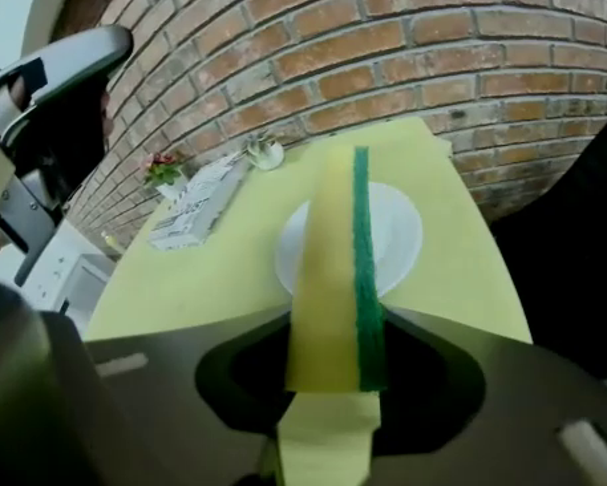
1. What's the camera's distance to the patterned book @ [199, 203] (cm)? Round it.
approximately 36 cm
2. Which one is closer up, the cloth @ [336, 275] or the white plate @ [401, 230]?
the cloth
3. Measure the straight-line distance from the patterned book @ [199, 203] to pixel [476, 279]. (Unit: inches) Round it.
approximately 16 in
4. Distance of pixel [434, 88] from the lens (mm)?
approximately 242 mm
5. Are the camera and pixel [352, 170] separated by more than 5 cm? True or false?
true
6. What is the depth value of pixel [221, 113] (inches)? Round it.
approximately 15 in
